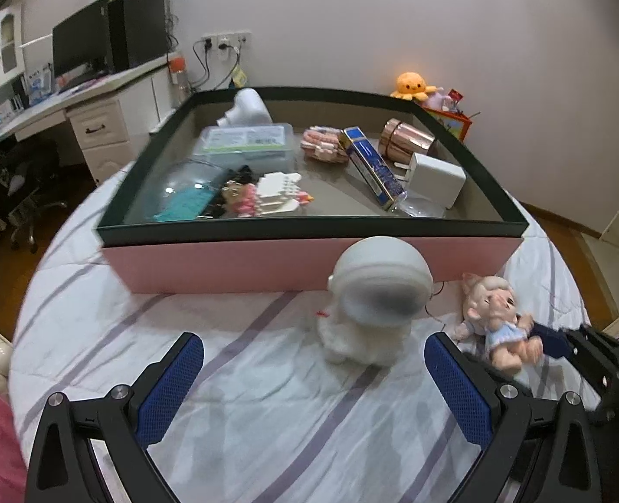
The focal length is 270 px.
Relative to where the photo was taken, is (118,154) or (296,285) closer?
(296,285)

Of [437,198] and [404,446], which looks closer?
[404,446]

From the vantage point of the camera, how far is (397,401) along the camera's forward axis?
4.81 inches

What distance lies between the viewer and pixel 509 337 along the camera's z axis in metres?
0.12

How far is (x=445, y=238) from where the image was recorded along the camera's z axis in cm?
14.0

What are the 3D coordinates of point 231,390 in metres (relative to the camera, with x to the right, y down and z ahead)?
(-0.040, 0.071, 0.120)

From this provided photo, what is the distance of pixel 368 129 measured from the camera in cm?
31.1

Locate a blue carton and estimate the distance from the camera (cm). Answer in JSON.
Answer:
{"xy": [368, 163], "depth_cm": 21.0}

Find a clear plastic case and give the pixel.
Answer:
(249,143)

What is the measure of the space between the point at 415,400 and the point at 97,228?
0.20 meters

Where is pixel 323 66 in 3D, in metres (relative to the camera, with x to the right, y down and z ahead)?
(0.063, -0.863, 1.031)

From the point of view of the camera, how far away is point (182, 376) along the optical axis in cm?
8.5

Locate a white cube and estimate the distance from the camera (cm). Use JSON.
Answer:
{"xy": [437, 178], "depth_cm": 20.5}

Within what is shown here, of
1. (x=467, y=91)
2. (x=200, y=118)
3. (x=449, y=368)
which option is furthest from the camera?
(x=467, y=91)

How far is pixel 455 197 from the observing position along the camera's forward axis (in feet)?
0.70

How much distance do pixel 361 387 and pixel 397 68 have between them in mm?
1343

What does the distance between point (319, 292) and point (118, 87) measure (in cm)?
102.8

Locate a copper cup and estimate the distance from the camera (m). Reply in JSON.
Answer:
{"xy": [407, 139], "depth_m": 0.236}

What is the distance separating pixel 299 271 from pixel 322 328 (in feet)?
0.11

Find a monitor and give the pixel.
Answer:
(84, 54)

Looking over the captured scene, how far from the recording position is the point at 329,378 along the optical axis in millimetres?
129

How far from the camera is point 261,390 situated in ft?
0.40
